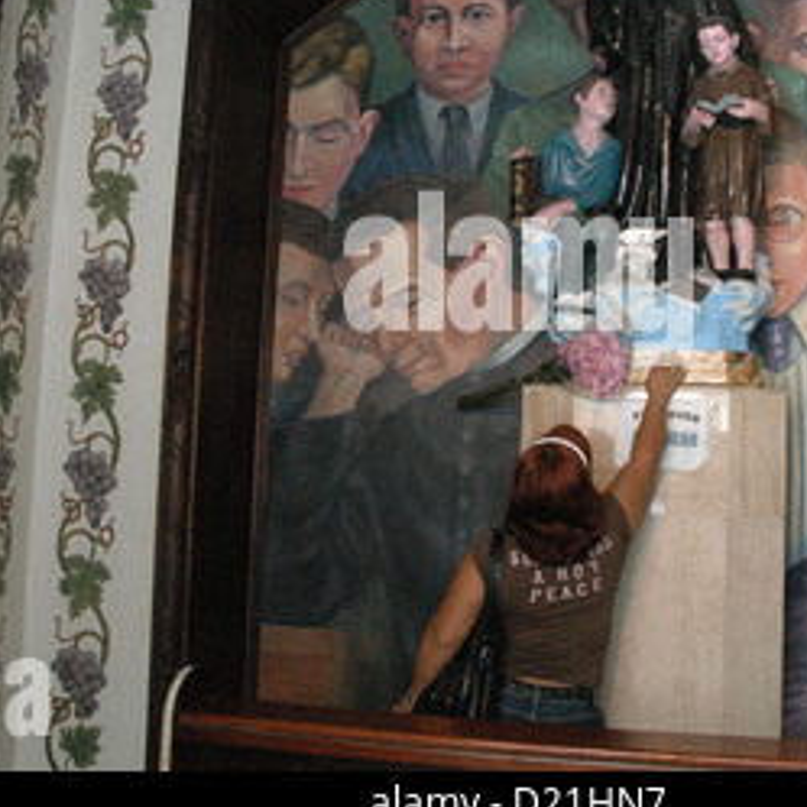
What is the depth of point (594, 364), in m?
4.03
